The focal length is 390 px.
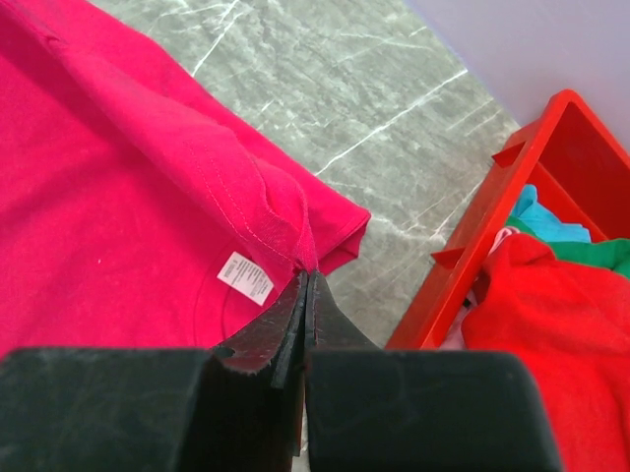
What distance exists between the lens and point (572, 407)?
0.899 ft

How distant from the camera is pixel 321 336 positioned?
3.32 inches

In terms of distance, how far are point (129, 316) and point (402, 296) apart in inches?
9.04

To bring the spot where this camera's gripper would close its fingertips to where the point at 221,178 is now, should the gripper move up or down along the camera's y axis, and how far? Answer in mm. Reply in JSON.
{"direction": "up", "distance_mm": 45}

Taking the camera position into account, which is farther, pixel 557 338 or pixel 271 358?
pixel 557 338

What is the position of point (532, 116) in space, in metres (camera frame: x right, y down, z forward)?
(0.246, -0.138, 0.451)

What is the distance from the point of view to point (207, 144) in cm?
19.4

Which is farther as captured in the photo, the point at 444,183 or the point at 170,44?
the point at 444,183

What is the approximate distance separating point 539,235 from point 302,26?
1.034 ft

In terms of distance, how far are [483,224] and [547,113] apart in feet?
0.50

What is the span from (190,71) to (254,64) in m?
0.06

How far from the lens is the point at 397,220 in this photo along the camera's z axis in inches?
14.76

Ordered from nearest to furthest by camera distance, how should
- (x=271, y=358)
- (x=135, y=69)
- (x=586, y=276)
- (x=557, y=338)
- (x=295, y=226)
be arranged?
1. (x=271, y=358)
2. (x=295, y=226)
3. (x=557, y=338)
4. (x=135, y=69)
5. (x=586, y=276)

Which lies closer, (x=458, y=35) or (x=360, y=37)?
(x=360, y=37)

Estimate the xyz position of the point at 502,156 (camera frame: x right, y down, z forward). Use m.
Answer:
(0.192, -0.083, 0.412)

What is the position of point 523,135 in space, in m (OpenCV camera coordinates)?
(0.213, -0.105, 0.408)

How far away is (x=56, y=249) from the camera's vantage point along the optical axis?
0.857 ft

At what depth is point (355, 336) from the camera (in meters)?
0.09

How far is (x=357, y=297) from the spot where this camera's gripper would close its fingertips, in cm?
20.3

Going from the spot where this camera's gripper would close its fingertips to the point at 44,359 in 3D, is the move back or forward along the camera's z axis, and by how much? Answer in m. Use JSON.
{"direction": "back", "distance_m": 0.116}

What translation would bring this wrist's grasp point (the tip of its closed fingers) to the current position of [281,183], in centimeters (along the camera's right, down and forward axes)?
(-1.5, -4.4, 4.4)

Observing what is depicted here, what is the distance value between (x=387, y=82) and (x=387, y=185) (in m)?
0.11

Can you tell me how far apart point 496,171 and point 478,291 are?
17.8 centimetres

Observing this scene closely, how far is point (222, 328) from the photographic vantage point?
0.29 m

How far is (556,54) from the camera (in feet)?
1.27

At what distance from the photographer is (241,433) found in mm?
48

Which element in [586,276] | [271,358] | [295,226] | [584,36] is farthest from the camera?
[584,36]
